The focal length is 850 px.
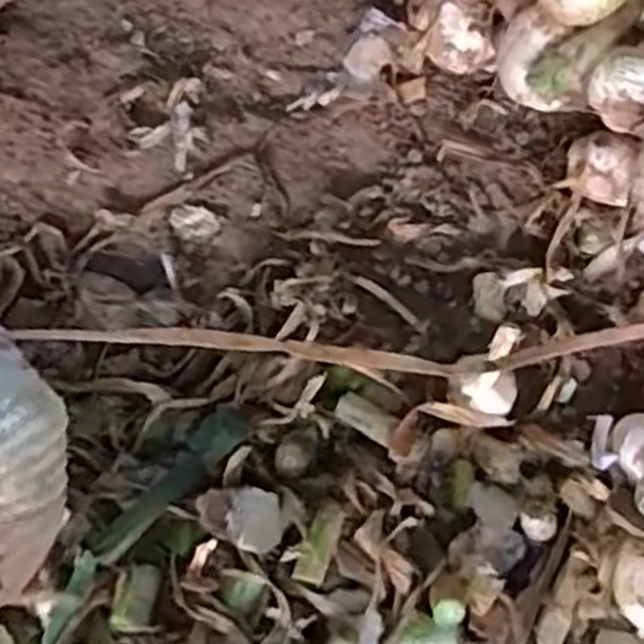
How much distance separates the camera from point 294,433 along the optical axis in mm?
416

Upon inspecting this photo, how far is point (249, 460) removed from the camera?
418 mm

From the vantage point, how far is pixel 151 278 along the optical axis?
468 millimetres

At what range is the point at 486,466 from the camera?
0.42 m

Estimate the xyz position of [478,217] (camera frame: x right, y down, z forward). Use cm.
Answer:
(8.8, -5.9, 46.4)

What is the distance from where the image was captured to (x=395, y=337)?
45.4 cm

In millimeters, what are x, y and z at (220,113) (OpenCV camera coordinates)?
(-57, -122, 490)

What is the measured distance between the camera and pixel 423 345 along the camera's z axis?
451 millimetres

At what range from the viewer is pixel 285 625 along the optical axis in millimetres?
382

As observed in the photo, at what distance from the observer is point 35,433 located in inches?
7.33

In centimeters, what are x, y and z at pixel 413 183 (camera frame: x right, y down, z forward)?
(5.2, -8.0, 47.3)

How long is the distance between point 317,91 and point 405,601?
277 millimetres

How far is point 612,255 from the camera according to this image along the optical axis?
1.435 feet
